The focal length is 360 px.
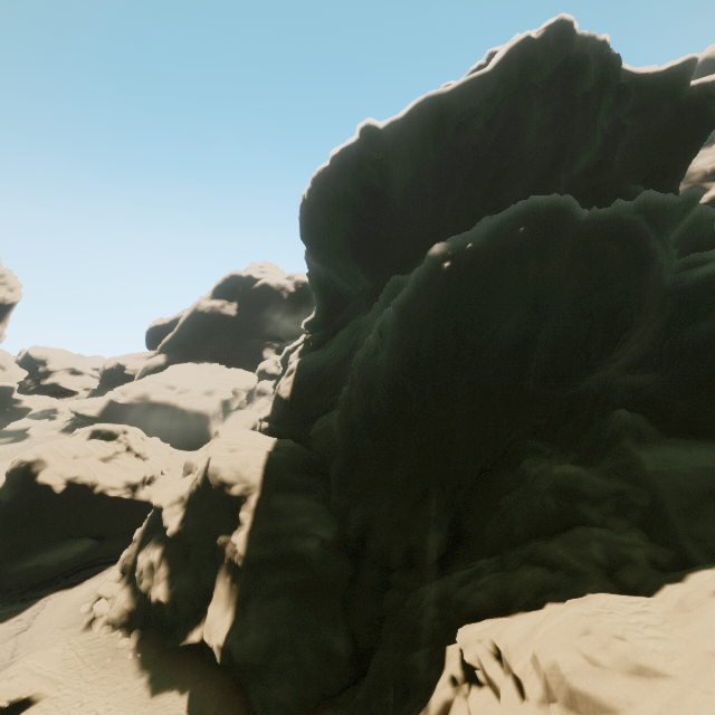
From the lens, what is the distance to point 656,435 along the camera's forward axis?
16.8 m

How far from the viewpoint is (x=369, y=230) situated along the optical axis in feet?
138

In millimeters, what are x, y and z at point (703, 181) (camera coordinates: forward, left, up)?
(68500, -66252, 33715)

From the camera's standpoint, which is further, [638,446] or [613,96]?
[613,96]

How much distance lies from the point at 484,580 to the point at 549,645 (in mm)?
4458

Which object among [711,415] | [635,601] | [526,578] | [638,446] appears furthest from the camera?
[711,415]

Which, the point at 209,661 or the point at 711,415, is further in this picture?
the point at 209,661

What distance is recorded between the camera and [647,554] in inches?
446

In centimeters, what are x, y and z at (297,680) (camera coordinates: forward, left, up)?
(1880, 314, -1701)

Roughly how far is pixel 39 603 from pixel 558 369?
141 ft

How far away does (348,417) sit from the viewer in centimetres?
2759

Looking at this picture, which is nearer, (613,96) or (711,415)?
(711,415)

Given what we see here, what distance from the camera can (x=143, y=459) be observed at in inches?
1713

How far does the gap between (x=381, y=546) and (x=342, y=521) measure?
493cm

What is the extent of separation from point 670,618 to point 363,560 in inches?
740

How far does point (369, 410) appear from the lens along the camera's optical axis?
80.6 ft

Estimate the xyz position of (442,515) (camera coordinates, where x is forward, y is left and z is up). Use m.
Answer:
(21.84, -5.22, -9.66)

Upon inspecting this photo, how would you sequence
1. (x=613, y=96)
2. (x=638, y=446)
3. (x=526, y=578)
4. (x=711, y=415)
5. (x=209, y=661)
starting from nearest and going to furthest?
(x=526, y=578), (x=638, y=446), (x=711, y=415), (x=209, y=661), (x=613, y=96)

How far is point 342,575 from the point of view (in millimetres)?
22953

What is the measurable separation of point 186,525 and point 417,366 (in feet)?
74.2

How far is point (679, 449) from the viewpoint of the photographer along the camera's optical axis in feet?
51.4

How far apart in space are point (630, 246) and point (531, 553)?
16695 millimetres

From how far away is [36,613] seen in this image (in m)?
28.2
